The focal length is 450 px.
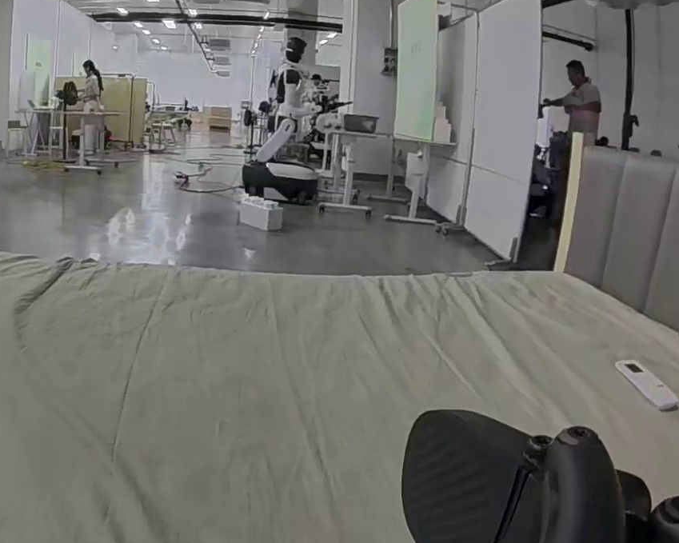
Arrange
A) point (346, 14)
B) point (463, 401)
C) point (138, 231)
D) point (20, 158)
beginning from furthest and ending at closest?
point (346, 14) → point (20, 158) → point (138, 231) → point (463, 401)

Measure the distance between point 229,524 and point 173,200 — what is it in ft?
12.471

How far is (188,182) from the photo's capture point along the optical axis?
4.540 metres

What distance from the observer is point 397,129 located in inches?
174.08

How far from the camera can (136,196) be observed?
3.789 meters

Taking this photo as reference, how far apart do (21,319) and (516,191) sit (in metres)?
2.874

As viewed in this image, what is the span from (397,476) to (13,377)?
0.472 metres

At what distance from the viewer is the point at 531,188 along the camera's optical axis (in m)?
2.731

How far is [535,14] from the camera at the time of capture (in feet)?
7.930

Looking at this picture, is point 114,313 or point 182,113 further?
point 182,113

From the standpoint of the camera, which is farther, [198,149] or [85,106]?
[198,149]

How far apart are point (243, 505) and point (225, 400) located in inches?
6.87

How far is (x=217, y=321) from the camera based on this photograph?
74.7cm

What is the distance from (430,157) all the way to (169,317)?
4.017m

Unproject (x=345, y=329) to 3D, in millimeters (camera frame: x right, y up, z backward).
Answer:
(14, -99, -803)

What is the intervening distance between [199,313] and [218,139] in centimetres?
615.8

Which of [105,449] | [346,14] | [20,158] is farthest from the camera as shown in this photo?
[346,14]

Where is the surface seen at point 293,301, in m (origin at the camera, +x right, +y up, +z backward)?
(-0.087, -0.057, -0.881)

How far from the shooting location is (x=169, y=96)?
6384 millimetres

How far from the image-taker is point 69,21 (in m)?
5.668

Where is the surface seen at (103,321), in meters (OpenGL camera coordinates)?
(-0.367, -0.091, -0.657)

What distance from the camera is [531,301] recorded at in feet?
3.368

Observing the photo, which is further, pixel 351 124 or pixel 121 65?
pixel 121 65
